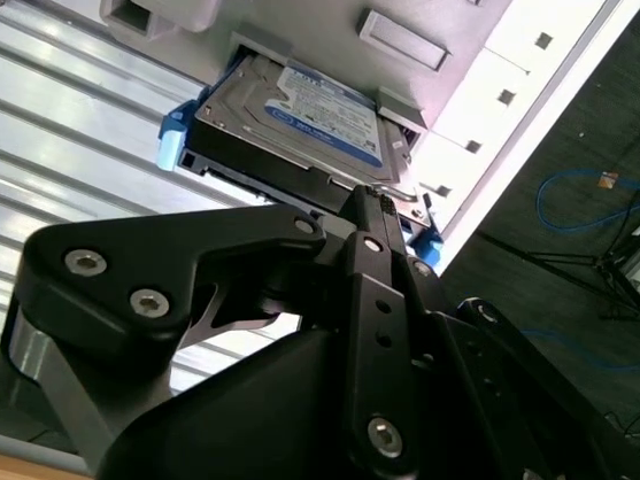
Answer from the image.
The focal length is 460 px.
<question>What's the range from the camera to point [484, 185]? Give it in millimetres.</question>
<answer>342 mm</answer>
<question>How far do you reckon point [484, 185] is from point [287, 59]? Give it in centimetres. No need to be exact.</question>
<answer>18 cm</answer>
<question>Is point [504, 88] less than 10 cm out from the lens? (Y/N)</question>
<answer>N</answer>
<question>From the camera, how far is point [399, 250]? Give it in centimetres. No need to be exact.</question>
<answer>14 cm</answer>
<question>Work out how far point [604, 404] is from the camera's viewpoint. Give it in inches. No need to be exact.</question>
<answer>65 in</answer>
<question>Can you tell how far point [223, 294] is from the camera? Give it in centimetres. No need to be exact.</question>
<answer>10 cm</answer>
